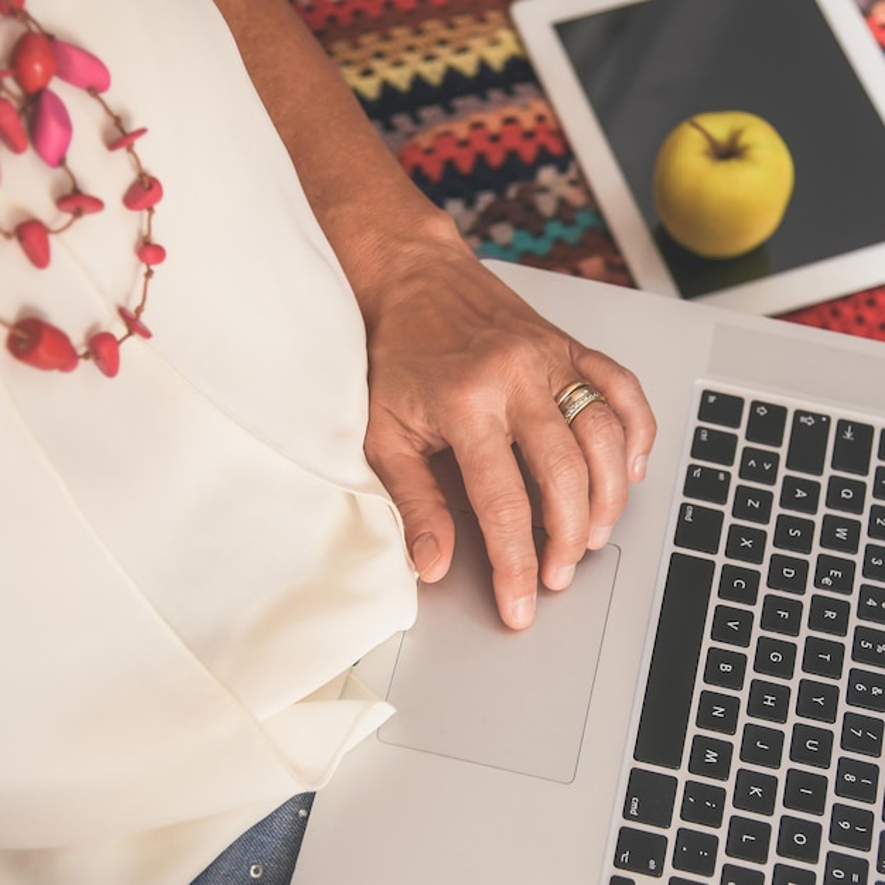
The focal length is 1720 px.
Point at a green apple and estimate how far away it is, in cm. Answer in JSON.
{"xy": [723, 183], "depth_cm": 82.1}
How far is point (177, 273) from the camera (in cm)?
64.9
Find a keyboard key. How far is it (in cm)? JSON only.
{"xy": [673, 660], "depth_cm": 73.4}
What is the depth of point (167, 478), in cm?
64.1
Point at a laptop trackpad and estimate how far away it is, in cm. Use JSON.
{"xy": [501, 667], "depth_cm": 73.1}
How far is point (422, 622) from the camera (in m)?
0.74
